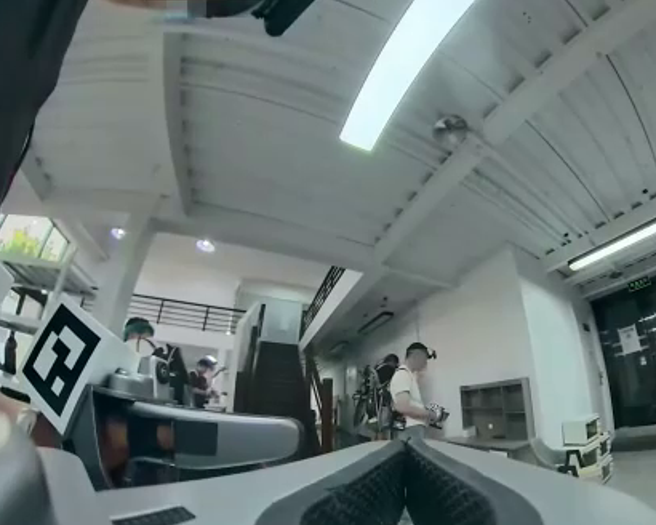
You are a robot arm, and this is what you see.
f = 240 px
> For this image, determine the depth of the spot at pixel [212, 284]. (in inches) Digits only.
295
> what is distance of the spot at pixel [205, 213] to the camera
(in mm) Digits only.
2703
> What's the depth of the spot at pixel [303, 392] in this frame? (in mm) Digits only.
5000
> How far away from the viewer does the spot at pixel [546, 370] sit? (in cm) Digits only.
164
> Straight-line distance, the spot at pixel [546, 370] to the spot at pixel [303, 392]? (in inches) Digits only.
188
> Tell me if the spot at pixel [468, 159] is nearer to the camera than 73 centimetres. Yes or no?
no
